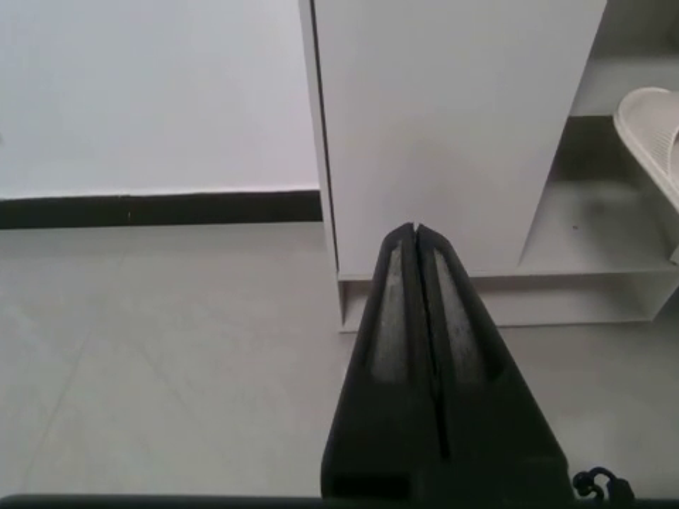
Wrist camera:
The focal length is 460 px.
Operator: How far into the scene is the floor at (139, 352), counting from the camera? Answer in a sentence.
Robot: The depth is 605 mm.
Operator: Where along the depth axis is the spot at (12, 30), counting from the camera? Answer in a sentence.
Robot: It's 551 mm away.
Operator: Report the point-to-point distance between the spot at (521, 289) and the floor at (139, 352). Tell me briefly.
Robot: Roughly 513 mm in a straight line.
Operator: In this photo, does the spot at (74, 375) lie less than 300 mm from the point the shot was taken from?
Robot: no
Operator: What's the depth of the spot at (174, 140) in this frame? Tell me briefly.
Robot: Around 640 mm.
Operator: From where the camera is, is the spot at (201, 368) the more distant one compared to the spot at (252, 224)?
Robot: no
